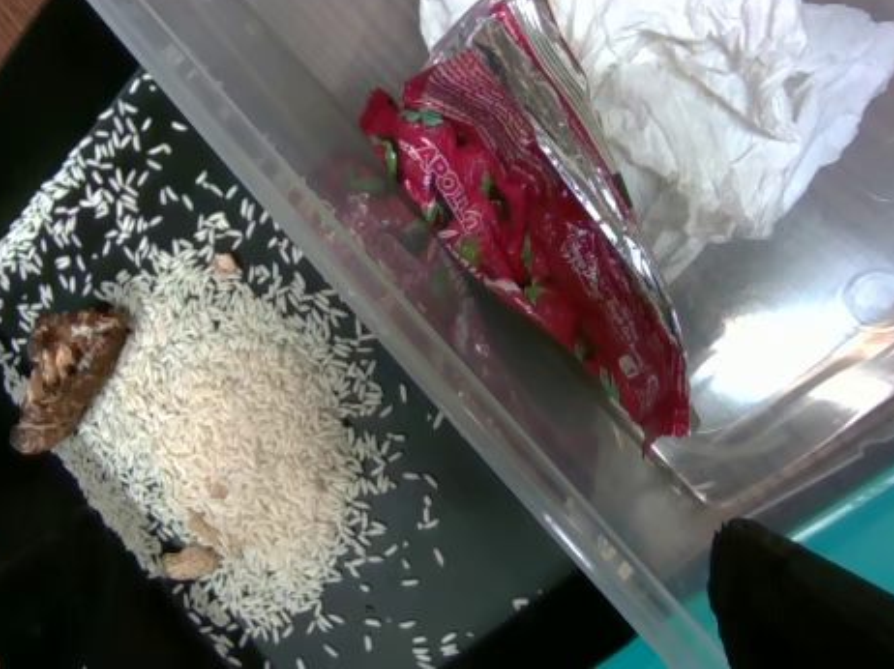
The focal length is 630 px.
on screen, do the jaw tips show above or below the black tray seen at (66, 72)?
below
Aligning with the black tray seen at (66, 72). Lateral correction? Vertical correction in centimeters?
left: 12.6; up: 5.4
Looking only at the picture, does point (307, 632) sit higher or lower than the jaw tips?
lower
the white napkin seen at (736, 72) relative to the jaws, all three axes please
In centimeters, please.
right: 8.5; up: 5.9; forward: 10.5
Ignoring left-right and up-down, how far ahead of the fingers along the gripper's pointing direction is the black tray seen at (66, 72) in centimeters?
17.3
